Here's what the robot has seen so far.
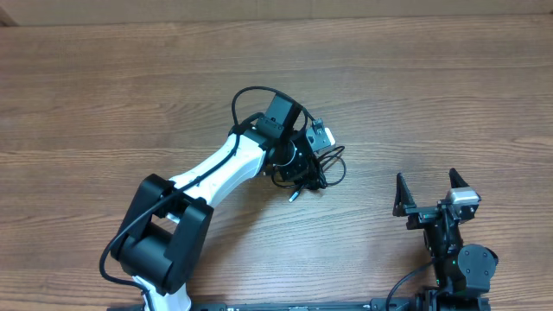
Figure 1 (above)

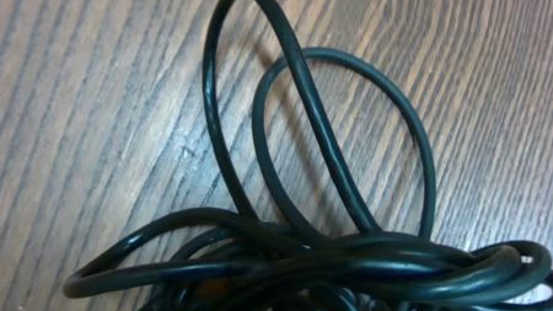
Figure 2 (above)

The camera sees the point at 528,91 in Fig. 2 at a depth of 15.8 cm.
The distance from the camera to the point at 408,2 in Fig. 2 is 16.1 cm.
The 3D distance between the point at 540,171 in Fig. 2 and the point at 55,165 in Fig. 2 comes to 18.2 cm.
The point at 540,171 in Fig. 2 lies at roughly 15.4 cm from the camera.
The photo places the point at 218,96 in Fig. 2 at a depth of 15.0 cm.
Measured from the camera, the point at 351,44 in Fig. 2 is 15.6 cm away.
